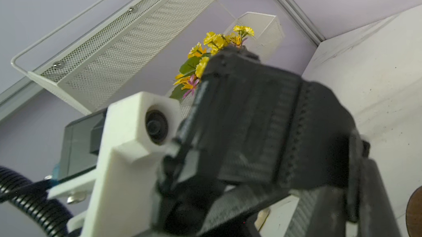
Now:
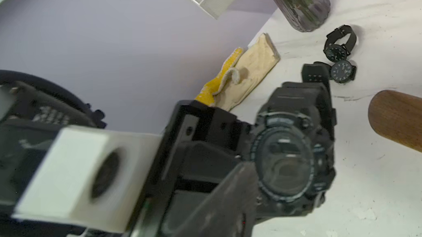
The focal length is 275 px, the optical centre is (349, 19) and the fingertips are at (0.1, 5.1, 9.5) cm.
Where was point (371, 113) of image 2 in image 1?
[412, 228]
